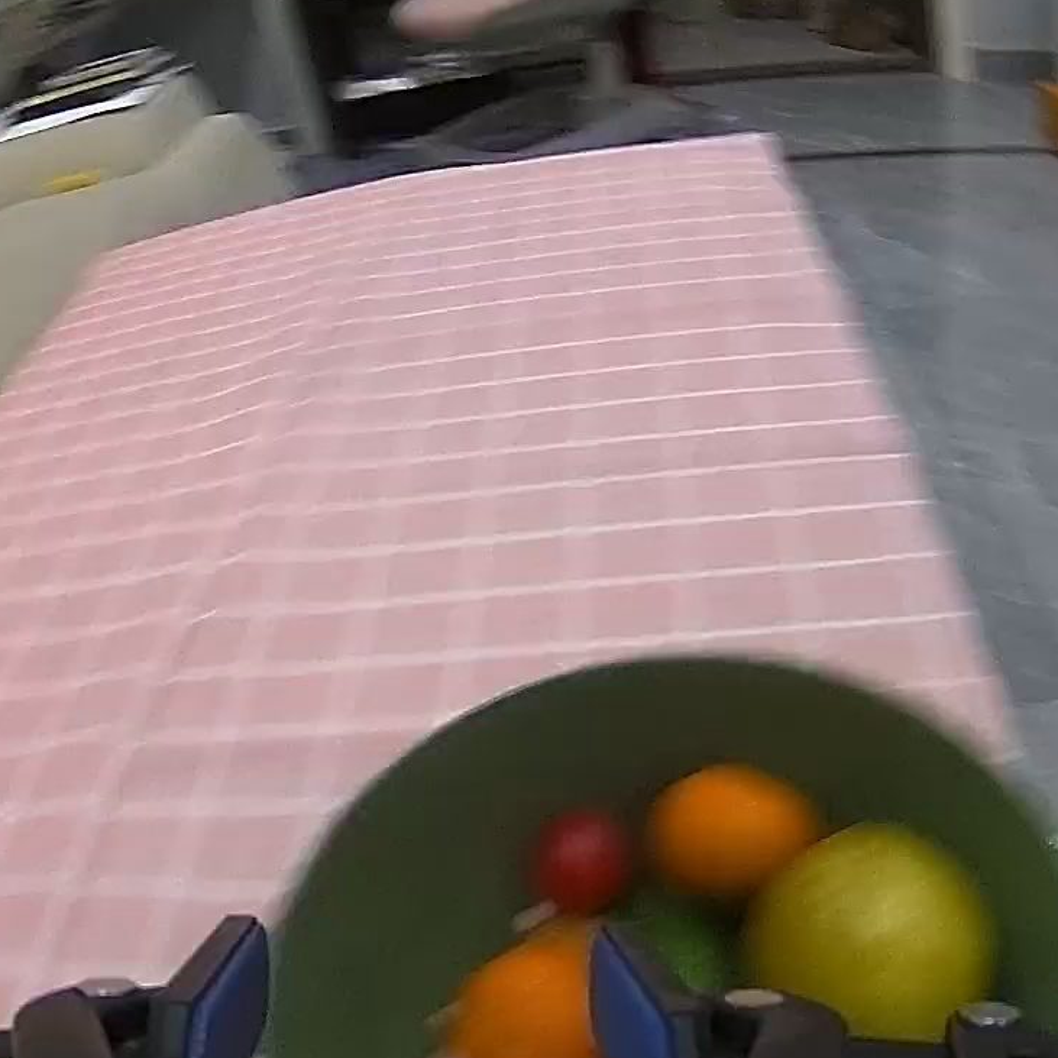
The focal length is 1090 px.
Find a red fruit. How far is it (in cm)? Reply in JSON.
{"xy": [579, 866], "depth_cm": 30.4}
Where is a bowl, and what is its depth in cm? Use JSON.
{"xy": [411, 886], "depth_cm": 30.1}
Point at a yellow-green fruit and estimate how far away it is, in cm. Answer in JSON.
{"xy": [869, 925], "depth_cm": 23.4}
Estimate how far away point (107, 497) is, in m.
0.616
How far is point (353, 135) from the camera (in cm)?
248.6
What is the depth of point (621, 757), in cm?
31.0
